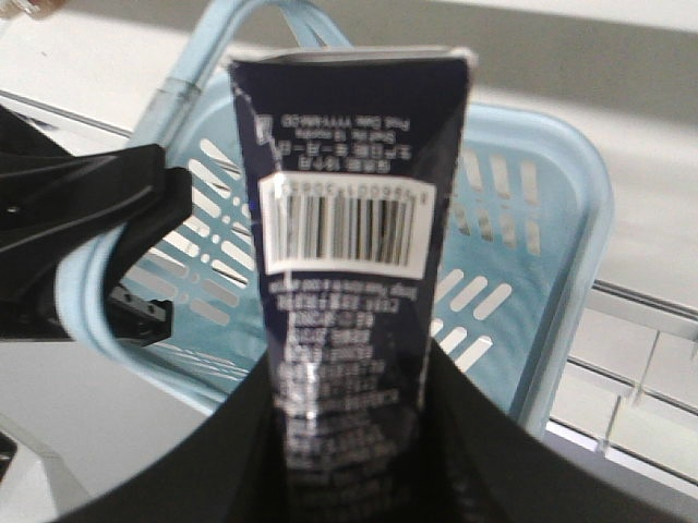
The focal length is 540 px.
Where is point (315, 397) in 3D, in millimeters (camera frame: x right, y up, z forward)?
(-5, -23, 83)

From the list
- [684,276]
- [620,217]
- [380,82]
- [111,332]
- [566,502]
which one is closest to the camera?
[566,502]

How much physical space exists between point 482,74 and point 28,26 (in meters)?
0.626

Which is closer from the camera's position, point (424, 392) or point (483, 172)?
point (424, 392)

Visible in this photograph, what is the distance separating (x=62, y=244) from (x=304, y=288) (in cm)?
14.8

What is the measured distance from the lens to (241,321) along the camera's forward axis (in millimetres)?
456

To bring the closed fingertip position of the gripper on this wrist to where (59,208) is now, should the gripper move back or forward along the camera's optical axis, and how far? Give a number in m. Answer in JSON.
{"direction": "forward", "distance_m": 0.073}

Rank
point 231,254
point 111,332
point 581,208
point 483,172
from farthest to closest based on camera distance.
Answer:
point 231,254, point 483,172, point 581,208, point 111,332

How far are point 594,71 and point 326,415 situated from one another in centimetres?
46.4

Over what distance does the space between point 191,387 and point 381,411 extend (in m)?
0.207

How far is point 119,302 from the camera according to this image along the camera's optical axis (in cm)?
25.7

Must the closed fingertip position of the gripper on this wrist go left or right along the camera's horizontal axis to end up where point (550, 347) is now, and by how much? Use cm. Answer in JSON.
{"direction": "right", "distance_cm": 8.4}

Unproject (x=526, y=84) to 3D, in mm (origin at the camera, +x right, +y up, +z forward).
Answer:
(155, 143, 475)

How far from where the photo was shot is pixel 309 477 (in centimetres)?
8.7

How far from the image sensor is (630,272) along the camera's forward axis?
38.6 cm

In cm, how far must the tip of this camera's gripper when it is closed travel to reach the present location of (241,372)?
23.1

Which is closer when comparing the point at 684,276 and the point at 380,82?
the point at 380,82

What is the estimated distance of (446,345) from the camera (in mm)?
442

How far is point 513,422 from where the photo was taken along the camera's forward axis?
0.276ft

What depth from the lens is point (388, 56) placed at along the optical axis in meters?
0.079

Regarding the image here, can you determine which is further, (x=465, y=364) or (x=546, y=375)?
(x=465, y=364)

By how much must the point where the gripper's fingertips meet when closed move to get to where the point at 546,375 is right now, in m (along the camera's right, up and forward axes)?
(0.081, -0.023, 0.103)

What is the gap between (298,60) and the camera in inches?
3.17

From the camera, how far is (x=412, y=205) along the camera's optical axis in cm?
8.5

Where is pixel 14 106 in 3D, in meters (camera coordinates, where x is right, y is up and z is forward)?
(-0.441, 0.187, 0.715)

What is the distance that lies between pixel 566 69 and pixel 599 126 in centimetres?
6.6

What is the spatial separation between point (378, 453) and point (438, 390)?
1.5 cm
